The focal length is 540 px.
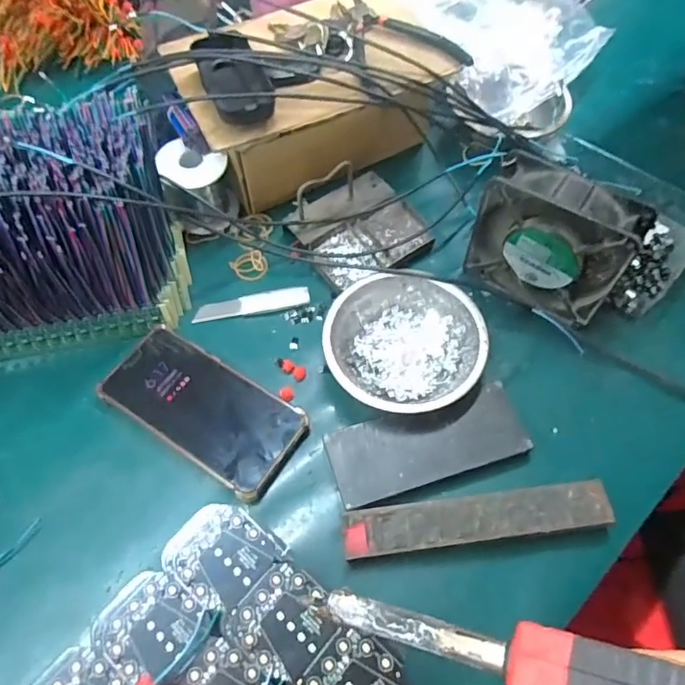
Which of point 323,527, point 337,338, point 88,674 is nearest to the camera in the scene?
point 88,674

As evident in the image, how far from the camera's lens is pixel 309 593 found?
330mm

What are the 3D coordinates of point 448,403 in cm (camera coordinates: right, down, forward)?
(8.2, 4.7, 41.6)

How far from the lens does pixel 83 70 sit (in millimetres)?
643

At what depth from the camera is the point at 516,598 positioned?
1.219ft

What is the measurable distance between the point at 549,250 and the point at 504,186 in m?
0.065

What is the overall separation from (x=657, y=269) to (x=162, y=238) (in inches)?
17.71

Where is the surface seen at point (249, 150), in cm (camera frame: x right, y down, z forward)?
(-8.1, -16.7, 47.1)

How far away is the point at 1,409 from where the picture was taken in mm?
438

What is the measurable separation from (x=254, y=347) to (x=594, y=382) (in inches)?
11.41

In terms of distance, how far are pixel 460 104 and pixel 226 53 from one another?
0.220 meters

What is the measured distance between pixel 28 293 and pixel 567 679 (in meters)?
0.437

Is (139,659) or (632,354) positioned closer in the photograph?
(139,659)

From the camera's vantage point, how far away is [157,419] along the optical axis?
1.397ft

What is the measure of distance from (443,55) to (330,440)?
0.375m

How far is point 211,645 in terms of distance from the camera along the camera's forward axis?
31.5 centimetres

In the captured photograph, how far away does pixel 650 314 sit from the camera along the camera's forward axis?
18.84 inches

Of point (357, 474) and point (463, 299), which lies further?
point (463, 299)

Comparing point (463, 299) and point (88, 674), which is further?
point (463, 299)

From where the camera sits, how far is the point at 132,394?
0.435 meters

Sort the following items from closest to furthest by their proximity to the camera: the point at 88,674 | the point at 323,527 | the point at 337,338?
the point at 88,674
the point at 323,527
the point at 337,338

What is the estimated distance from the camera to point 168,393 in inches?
17.17

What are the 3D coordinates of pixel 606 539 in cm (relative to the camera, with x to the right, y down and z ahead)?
(19.1, 14.2, 39.1)
